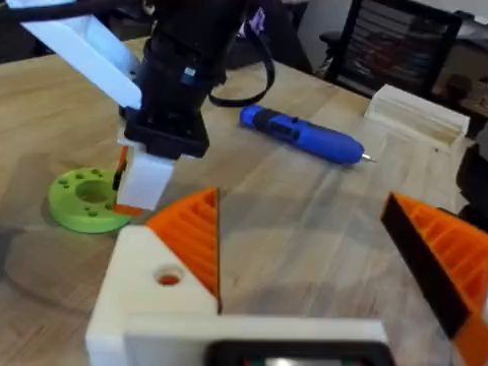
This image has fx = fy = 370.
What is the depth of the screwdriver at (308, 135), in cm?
58.1
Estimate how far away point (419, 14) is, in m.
1.55
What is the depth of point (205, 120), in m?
0.63
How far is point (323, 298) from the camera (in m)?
0.38
